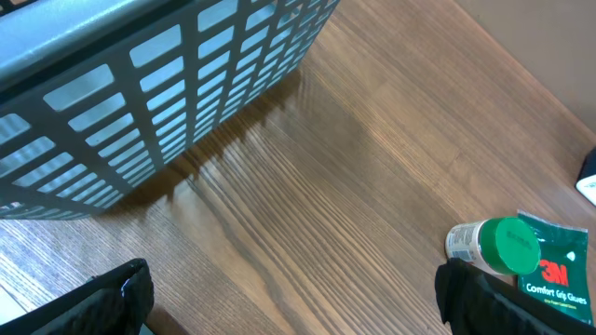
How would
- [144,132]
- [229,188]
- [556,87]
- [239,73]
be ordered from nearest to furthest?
[144,132] < [239,73] < [229,188] < [556,87]

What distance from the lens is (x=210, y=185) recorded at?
1.172 ft

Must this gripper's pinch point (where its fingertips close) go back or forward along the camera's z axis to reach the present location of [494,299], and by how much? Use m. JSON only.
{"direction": "back", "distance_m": 0.023}

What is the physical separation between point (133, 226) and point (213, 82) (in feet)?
0.643

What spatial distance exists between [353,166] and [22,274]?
0.377m

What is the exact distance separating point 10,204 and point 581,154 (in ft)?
2.577

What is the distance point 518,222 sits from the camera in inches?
13.94

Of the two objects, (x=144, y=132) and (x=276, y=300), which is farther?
(x=276, y=300)

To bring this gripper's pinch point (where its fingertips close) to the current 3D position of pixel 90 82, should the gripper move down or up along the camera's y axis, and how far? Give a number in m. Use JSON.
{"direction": "up", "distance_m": 0.069}

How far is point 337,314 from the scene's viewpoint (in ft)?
1.149

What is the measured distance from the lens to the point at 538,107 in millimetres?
564

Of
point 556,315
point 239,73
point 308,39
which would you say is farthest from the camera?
point 308,39

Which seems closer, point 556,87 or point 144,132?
point 144,132

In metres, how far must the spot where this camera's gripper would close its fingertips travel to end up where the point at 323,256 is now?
0.283

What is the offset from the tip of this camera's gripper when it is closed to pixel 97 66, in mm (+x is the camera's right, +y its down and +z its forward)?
(-79, -74, 23)

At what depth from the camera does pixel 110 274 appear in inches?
3.19

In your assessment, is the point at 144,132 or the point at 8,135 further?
the point at 144,132

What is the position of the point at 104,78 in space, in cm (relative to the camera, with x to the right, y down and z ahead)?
(-8.3, -3.8, 12.8)

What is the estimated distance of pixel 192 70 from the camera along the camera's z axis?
0.183 metres

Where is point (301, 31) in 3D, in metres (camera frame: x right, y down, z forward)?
(0.002, -0.127, 0.279)

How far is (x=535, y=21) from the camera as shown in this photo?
534mm

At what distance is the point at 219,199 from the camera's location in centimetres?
35.5

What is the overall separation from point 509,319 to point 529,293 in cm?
45.7

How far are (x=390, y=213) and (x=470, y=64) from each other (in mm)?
346

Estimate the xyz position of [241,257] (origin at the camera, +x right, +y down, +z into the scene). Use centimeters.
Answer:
(-6.5, 10.1, 34.2)

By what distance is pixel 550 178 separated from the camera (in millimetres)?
514

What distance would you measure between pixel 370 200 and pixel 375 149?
7.7 cm
